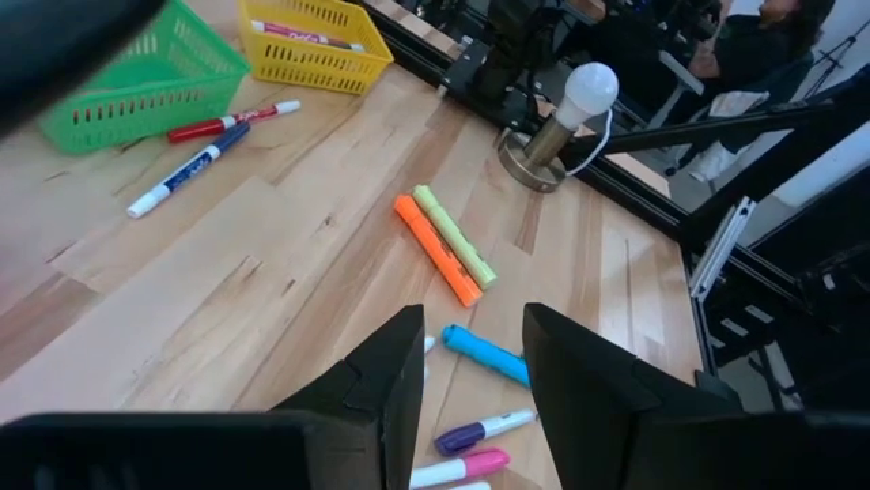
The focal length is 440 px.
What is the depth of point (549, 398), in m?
0.089
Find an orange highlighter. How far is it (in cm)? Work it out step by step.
Position in the image: (449, 264)
Edges: (399, 195), (475, 302)
Size in the image = √((475 - 399)² + (302 - 195)²) = 131 px
Real size ≈ 12.3 cm
Depth = focal length × real size / size in the image = 440 × 12.3 / 131 = 41.3 cm
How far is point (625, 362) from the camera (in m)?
0.074
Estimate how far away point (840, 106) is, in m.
0.487
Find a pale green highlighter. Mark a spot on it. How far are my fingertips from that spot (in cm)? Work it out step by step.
Where the fingertips would meet: at (478, 326), depth ≈ 11.0 cm
Pale green highlighter: at (481, 272), depth ≈ 39.6 cm
Ahead = object depth - fingertip depth = 39.6 - 11.0 = 28.6 cm
Right of the fingertips ≈ 2.9 cm
Down from the fingertips ≈ 0.2 cm
Total distance = √(ahead² + right² + down²) = √(28.6² + 2.9² + 0.2²) = 28.7 cm
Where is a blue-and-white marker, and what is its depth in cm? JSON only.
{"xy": [146, 203], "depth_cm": 30.1}
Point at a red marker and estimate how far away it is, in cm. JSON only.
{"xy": [212, 127], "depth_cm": 37.1}
